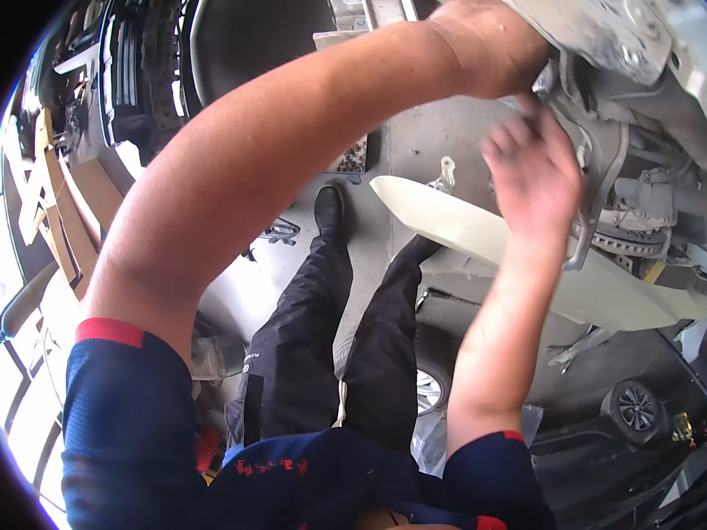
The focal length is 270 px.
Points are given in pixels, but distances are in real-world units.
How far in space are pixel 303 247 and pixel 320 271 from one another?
13.57 inches

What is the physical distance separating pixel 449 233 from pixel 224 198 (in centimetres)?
67.3

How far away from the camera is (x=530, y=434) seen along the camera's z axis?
113.5cm

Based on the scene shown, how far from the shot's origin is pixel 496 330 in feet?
0.832

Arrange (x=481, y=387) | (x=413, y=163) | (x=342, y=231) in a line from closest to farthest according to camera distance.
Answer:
(x=481, y=387) → (x=413, y=163) → (x=342, y=231)

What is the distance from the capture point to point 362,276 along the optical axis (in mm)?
1145

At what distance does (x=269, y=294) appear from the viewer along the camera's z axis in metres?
1.312

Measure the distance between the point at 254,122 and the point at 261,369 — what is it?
49.1 centimetres

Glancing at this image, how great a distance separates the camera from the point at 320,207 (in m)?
0.986

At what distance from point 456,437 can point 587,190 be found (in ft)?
1.147

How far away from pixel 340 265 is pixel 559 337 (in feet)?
3.901

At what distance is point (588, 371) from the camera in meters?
1.323

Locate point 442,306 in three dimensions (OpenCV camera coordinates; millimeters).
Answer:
(386, 181, 1121)

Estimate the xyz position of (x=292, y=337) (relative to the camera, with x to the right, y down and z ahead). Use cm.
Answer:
(-13.7, 15.7, 57.2)

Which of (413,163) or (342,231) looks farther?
(342,231)

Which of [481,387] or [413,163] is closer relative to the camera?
[481,387]

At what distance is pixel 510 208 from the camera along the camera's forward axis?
222 millimetres

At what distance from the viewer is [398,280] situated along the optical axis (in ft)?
2.879

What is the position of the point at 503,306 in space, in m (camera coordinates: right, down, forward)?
(0.156, 0.043, 0.249)

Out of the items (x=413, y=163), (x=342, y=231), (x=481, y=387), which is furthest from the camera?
(x=342, y=231)

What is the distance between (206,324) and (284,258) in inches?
26.38

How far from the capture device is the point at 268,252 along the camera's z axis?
1.262m
